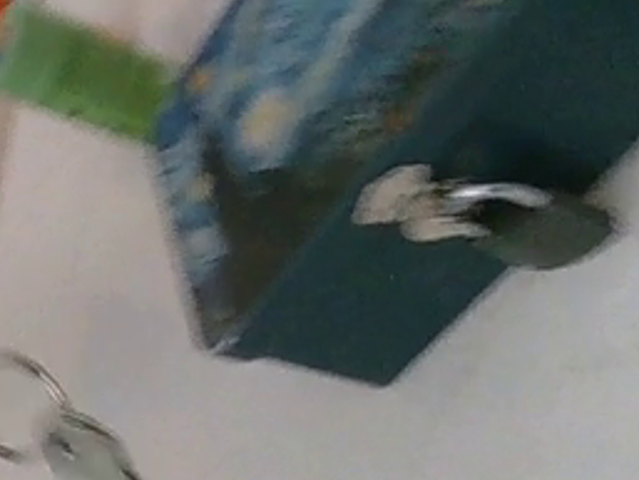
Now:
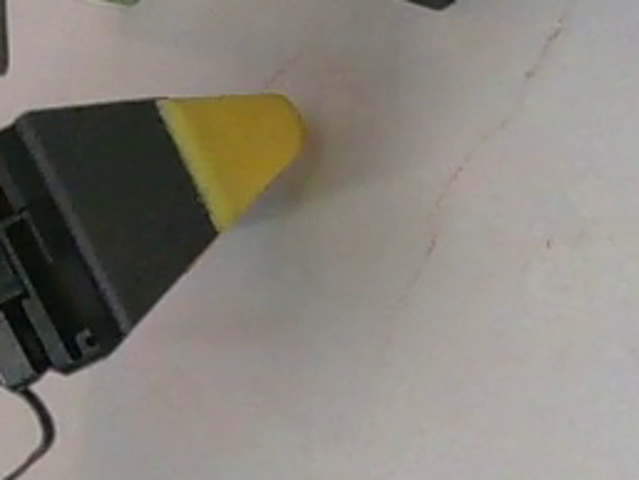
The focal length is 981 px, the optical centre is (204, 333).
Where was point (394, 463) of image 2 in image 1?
out of view
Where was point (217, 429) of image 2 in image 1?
out of view
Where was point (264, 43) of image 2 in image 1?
hidden
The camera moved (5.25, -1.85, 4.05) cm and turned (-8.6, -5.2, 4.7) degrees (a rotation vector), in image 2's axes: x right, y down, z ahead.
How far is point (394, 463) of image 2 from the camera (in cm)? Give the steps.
In image 1: out of view, so can't triangulate
Estimated depth ≈ 28.0 cm
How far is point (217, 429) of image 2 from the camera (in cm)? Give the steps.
In image 1: out of view, so can't triangulate
Estimated depth ≈ 38.0 cm
